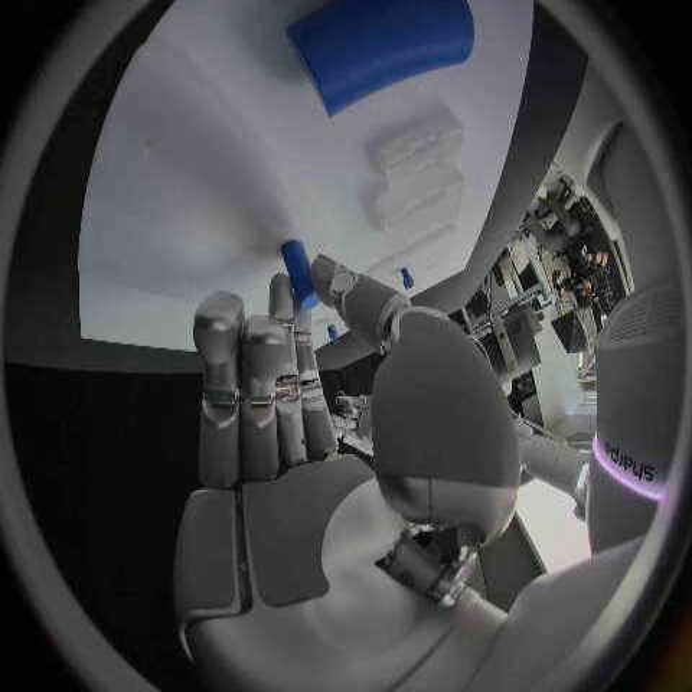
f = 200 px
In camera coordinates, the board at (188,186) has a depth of 0.066 metres.
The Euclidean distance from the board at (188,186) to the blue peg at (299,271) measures 0.077 metres.
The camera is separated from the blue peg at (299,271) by 0.120 metres.
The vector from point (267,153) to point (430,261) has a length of 0.223 metres.
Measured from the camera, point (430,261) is 0.234 metres away.
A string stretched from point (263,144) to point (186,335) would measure 0.188 metres.
